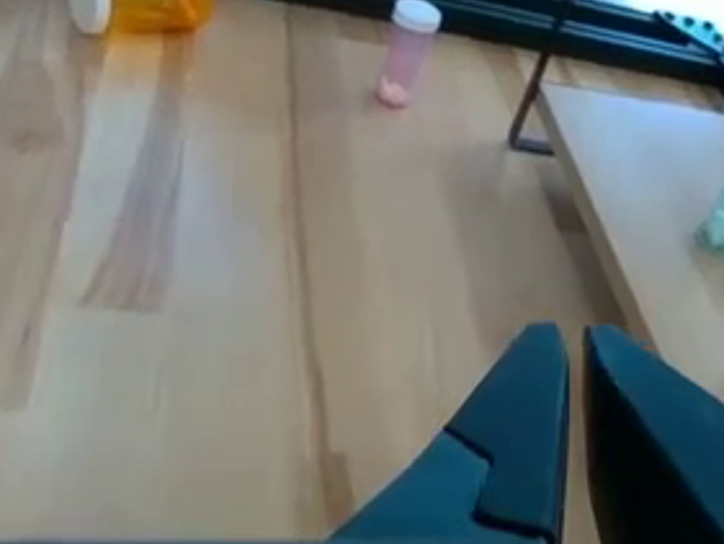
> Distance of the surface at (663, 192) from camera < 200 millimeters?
No.
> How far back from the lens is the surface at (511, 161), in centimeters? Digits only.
49.1
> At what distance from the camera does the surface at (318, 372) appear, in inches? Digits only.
13.8
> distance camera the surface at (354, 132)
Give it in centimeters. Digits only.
47.6
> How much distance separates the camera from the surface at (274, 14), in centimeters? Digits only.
55.1
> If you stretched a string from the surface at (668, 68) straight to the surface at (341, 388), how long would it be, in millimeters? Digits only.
417
